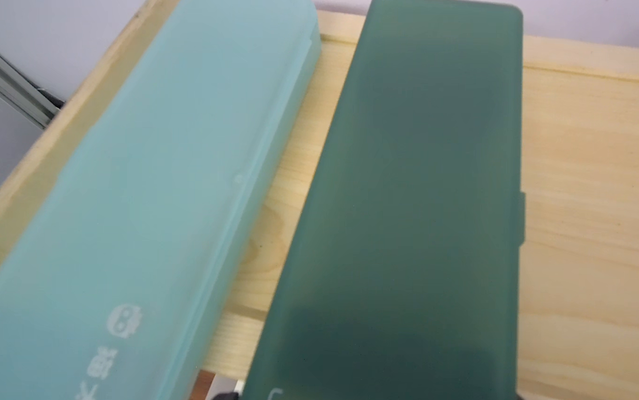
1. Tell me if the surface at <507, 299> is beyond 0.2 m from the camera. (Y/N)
N.
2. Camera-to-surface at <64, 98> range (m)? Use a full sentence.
The surface at <64, 98> lies at roughly 0.487 m from the camera.
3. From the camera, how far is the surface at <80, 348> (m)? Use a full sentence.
The z-distance from the camera to the surface at <80, 348> is 0.106 m.
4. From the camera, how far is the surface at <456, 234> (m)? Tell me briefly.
The surface at <456, 234> is at a depth of 0.098 m.
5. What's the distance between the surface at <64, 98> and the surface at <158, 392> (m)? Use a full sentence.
The surface at <64, 98> and the surface at <158, 392> sit about 0.523 m from each other.
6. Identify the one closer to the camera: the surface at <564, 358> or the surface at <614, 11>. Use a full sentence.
Checking the surface at <564, 358> against the surface at <614, 11>, the one with less depth is the surface at <564, 358>.
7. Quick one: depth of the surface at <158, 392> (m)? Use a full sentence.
Looking through the camera, the surface at <158, 392> is about 0.096 m away.
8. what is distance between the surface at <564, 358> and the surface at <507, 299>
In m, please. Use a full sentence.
The surface at <564, 358> and the surface at <507, 299> sit about 0.039 m from each other.
